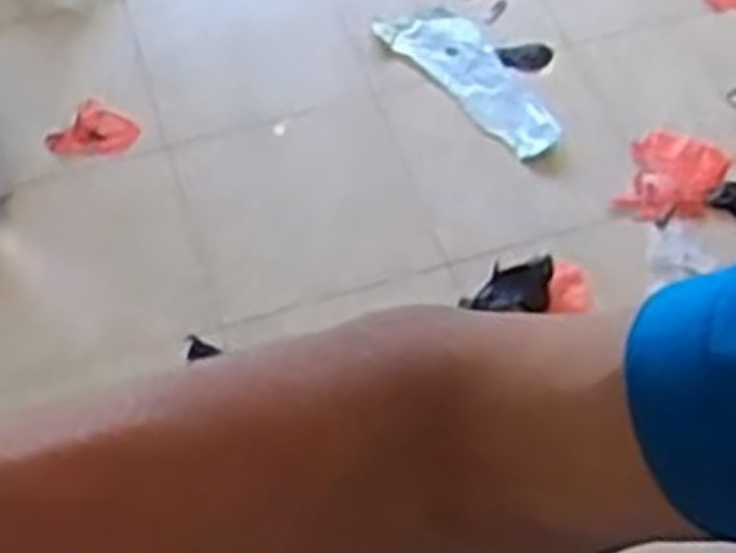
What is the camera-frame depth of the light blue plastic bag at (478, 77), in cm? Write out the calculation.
Opposite edges: (400, 18), (554, 150)
True span across the line of sight ≈ 27.5 cm
Span in the image = √((554 − 400)² + (150 − 18)²) = 203 px
Focal length ≈ 1300 px
Depth = focal length × true span ÷ span in the image = 1300 × 27.5 ÷ 203 = 176.1 cm
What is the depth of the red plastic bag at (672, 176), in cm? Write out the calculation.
Opposite edges: (632, 146), (726, 179)
True span across the line of sight ≈ 12.5 cm
Span in the image = √((726 − 632)² + (179 − 146)²) = 100 px
Depth = focal length × true span ÷ span in the image = 1300 × 12.5 ÷ 100 = 162.5 cm
